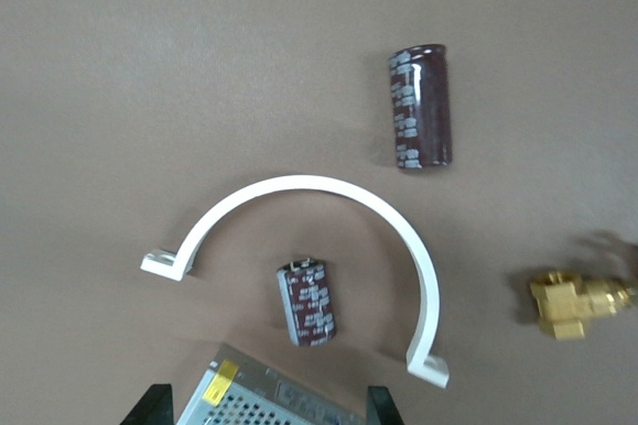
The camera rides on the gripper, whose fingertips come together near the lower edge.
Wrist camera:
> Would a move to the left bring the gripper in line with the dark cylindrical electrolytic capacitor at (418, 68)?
no
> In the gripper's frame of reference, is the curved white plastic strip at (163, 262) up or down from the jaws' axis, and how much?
5.0 cm up
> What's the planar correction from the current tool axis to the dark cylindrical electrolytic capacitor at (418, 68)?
7.4 cm right / 15.3 cm up
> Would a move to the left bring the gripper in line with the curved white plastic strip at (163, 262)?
yes
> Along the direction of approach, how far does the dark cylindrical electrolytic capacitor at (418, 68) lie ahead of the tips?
6.9 cm
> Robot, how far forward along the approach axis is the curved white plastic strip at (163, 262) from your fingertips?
9.5 cm
